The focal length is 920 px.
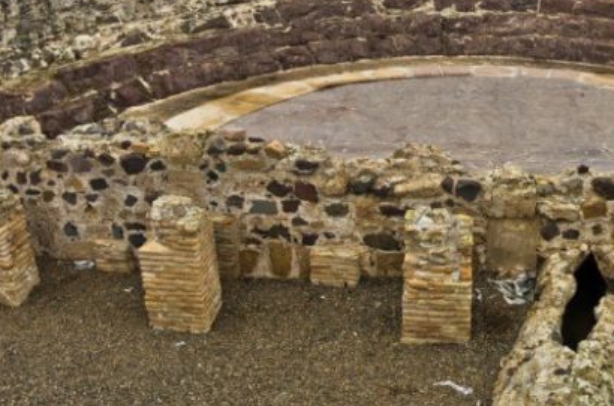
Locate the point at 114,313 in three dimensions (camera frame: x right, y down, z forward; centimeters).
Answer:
(-165, 95, 849)

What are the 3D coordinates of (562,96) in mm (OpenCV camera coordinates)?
(3924, -1629, 13717)

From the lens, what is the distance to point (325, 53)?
15.8 m

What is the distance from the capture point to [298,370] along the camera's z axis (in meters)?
7.49

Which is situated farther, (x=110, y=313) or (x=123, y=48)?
(x=123, y=48)

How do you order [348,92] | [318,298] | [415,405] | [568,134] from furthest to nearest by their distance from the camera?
[348,92] > [568,134] > [318,298] > [415,405]

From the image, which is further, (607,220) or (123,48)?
(123,48)

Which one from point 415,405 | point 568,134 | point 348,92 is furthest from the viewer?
point 348,92

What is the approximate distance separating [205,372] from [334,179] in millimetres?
1932

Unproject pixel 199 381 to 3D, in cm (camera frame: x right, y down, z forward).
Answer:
(-80, 137, 748)

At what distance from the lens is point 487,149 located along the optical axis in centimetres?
1162

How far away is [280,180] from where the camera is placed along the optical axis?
8373 mm

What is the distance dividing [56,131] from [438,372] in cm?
811

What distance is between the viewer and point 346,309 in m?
8.21

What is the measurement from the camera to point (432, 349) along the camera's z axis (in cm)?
757

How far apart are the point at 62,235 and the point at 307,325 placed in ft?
8.76

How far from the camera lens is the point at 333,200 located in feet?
27.2

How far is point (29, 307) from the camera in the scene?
8699mm

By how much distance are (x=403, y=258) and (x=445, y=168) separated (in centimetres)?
89

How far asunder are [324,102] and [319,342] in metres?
6.68

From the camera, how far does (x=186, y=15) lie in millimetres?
16006

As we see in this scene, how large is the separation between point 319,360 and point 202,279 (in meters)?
1.21

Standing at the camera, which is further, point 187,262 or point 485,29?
point 485,29
